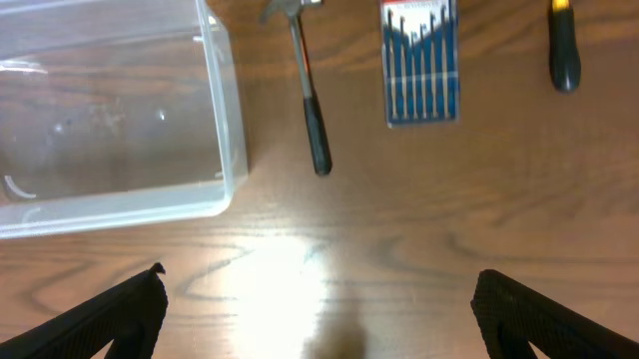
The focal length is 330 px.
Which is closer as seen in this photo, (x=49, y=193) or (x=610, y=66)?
(x=610, y=66)

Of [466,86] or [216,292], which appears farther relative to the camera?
[216,292]

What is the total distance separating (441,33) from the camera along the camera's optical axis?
31.6cm

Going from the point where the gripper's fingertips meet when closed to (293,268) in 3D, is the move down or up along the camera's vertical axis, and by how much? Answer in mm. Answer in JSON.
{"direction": "down", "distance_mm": 68}

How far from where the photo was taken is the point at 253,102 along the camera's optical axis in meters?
0.340

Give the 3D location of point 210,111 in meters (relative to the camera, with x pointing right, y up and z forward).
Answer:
(-0.113, 0.071, 0.344)

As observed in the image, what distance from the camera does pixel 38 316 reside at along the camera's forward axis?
1.291 feet

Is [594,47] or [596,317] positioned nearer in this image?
[594,47]

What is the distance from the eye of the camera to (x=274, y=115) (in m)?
0.341

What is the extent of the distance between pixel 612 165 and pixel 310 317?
1.185 feet

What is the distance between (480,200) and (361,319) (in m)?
0.187

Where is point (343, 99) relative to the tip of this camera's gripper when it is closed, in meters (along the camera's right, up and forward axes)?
(0.028, 0.116, 0.240)

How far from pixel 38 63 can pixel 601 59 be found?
0.579 metres

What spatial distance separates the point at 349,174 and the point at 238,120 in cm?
13.2

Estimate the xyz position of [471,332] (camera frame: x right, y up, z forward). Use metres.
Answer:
(0.177, -0.177, 0.368)

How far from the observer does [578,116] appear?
12.79 inches

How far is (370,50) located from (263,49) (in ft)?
0.360

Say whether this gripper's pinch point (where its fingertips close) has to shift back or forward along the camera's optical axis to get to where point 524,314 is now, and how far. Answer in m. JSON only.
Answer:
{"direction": "back", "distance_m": 0.024}

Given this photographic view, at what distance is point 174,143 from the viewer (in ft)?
1.150

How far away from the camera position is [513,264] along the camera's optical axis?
352 millimetres

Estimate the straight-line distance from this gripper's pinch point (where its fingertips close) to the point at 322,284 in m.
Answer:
0.287

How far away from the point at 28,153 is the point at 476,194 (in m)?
0.496

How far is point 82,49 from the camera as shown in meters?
0.338

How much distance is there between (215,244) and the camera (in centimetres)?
36.7

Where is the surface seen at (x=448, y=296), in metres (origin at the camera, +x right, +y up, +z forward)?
(0.148, -0.133, 0.362)
